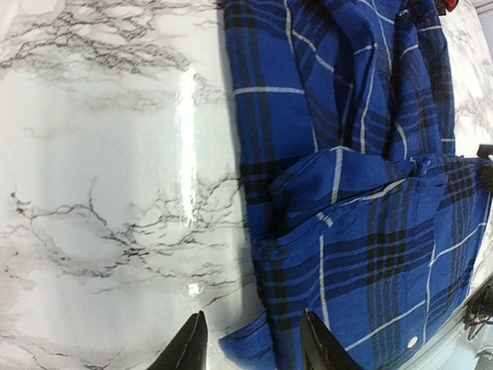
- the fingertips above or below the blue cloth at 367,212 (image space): Below.
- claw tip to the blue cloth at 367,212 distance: 11 centimetres.
